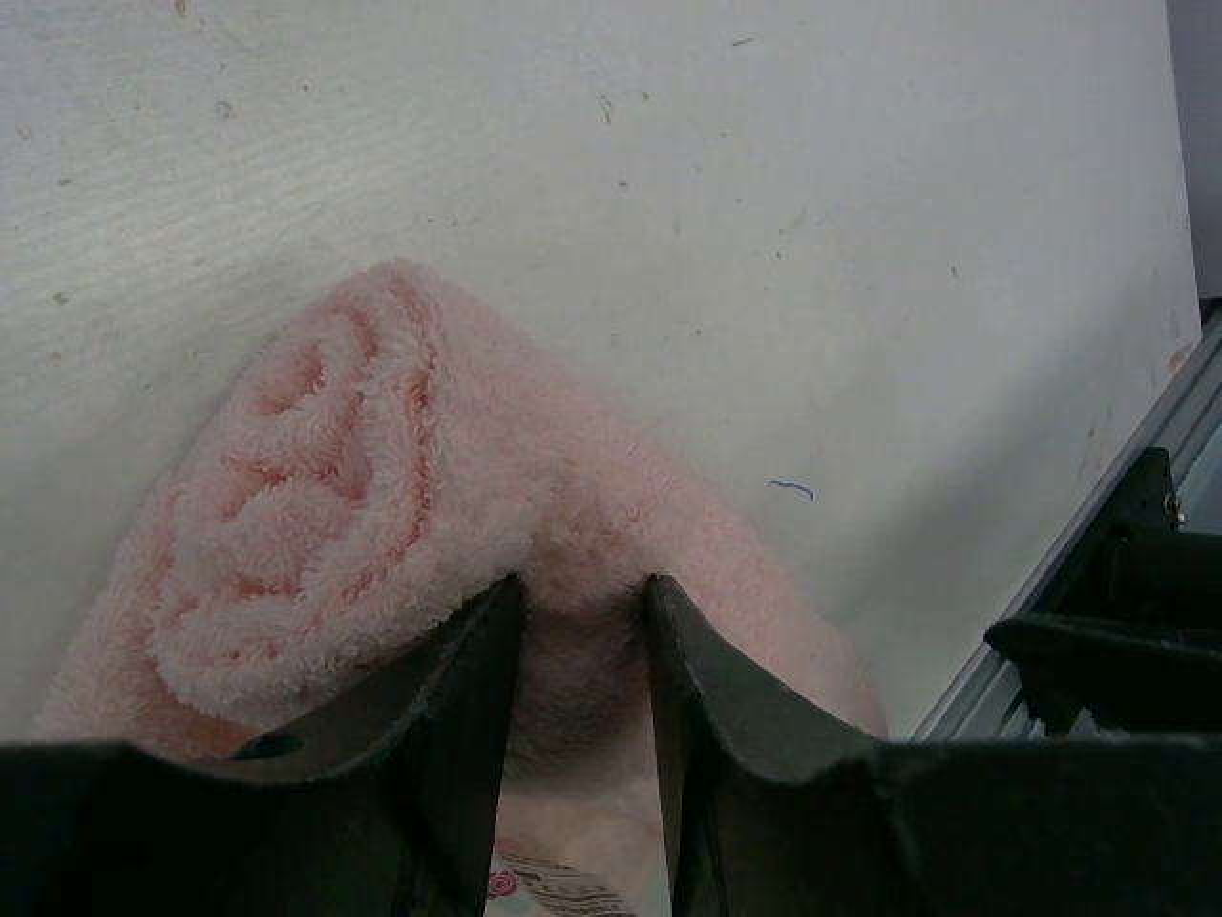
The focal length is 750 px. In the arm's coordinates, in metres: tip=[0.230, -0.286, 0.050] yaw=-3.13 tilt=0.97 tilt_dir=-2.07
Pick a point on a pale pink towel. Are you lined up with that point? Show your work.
Pale pink towel: at (401, 457)
Spot straight below the gripper: (582, 587)
Error right in the image ≈ -0.038 m
Error up in the image ≈ 0.026 m
Image right, in the arm's axes = (cos(yaw), sin(yaw)) = (cos(-3.13), sin(-3.13)) = (-1.000, -0.012)
Image up, in the arm's axes = (-sin(yaw), cos(yaw)) = (0.012, -1.000)
Move = error right × image right + error up × image up = -0.038 × (-1.000, -0.012) + 0.026 × (0.012, -1.000) = (0.038, -0.026) m
Goal = tip + move = (0.230, -0.286) + (0.038, -0.026) = (0.268, -0.312) m
Length of the move = √(0.038² + (-0.026)²) = 0.046 m
Lined up (within 0.02 m)? 0.046 ≥ 0.02, so no
